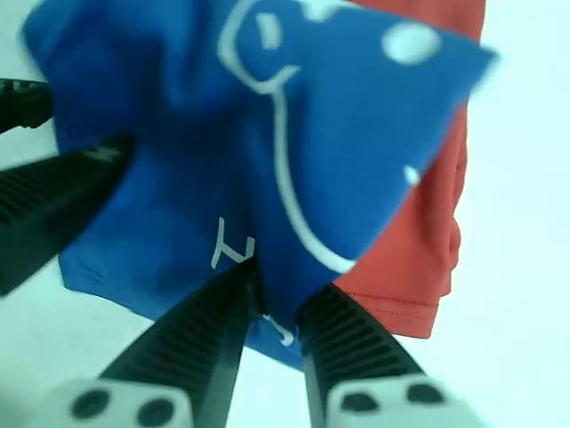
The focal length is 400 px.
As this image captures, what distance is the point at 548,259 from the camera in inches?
9.23

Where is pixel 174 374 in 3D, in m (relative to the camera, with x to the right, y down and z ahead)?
(-0.024, 0.033, 0.083)

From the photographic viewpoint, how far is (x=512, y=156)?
0.22 metres

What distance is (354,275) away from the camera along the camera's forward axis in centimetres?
21.5

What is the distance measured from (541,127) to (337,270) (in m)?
0.17

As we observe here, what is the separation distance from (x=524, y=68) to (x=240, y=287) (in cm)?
18.8

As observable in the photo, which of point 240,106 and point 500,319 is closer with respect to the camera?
point 240,106

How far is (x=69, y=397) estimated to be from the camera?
0.07 m

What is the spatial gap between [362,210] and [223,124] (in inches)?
1.87

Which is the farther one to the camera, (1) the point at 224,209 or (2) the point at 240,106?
(1) the point at 224,209

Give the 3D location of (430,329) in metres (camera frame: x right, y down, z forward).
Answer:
(0.078, 0.065, 0.229)

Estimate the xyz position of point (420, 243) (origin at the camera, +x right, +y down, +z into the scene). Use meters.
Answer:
(0.068, 0.016, 0.214)

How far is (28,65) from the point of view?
18.9cm

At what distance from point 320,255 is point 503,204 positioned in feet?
0.53

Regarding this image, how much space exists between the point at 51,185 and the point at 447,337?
0.22 metres

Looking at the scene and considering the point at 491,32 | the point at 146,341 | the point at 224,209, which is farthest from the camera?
the point at 491,32

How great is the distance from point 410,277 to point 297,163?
139mm

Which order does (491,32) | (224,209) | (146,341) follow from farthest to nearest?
(491,32), (224,209), (146,341)

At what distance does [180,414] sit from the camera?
7.1cm

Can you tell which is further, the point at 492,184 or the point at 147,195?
the point at 492,184

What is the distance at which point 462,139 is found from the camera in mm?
207

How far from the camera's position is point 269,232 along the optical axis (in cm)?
11.4

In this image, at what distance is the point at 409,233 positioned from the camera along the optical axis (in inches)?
8.38
